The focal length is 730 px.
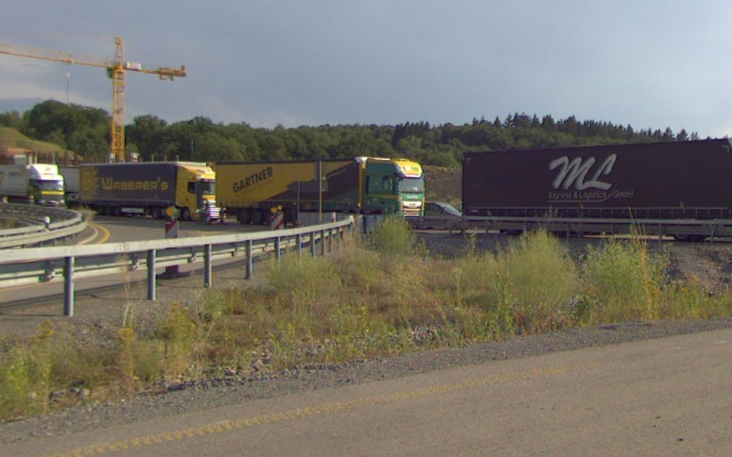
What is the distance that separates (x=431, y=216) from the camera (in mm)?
34382

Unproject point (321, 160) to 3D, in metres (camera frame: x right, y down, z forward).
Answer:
(-2.08, -3.20, 36.33)

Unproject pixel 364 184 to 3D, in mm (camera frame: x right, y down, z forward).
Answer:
(-24, -2404, 41658)

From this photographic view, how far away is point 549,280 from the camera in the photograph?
44.8 feet

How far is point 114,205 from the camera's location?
6024 centimetres

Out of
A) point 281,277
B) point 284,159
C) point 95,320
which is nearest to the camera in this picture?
point 95,320

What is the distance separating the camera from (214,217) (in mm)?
48721

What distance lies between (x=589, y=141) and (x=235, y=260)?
60.2ft

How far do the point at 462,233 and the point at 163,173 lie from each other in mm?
30550

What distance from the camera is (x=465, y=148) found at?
36.7 metres

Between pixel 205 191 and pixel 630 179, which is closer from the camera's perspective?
pixel 630 179

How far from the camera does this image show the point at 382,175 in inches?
1627

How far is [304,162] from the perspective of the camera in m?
44.9

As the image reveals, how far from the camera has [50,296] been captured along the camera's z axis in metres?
12.4

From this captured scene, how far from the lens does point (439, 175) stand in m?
68.7

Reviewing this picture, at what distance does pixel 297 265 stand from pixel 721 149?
67.2 ft

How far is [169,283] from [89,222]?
31.5 m

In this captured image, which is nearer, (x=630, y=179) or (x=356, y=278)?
(x=356, y=278)

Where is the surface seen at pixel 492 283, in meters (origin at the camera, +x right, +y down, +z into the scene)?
(2.23, 0.92, 12.65)

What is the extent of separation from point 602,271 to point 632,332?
4.61 m

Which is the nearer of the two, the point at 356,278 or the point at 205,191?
the point at 356,278

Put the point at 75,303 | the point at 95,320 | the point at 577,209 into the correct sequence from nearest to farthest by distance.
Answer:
1. the point at 95,320
2. the point at 75,303
3. the point at 577,209

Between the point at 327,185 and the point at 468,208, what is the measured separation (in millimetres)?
10426
